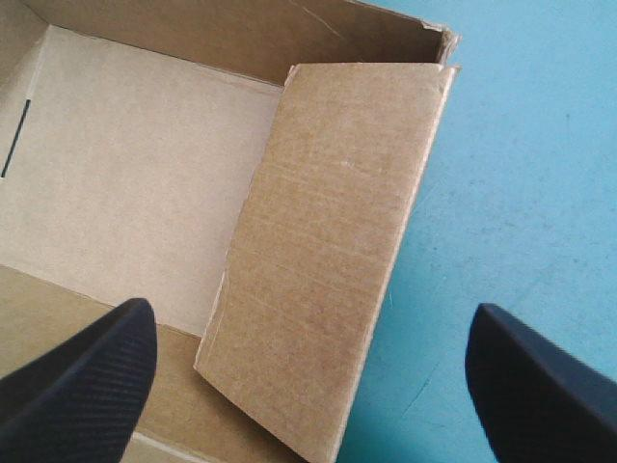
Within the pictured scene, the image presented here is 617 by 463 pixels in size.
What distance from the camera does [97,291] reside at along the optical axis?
32.5cm

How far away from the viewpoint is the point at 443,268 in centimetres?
29.7

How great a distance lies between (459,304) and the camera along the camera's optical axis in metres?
0.294

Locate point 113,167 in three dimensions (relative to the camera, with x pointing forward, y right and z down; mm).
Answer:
(332, -134, -29)

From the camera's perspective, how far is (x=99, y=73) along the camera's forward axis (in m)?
0.340

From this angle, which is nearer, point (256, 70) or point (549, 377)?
point (549, 377)

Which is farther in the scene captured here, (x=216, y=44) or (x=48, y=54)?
(x=48, y=54)

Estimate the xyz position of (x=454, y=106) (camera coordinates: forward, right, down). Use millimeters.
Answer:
(305, 94, -65)

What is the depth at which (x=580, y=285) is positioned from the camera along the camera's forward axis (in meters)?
0.286

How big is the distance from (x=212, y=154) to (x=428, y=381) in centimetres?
20.0

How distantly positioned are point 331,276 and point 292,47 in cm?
13.7

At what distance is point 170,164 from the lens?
12.85 inches

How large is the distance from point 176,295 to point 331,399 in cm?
17.0

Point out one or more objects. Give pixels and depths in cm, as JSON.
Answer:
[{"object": "floor", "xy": [521, 193], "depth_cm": 29.5}]

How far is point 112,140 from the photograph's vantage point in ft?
1.095

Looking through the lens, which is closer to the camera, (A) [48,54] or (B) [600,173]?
(B) [600,173]

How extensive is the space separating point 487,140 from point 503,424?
0.228m

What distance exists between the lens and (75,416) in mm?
84
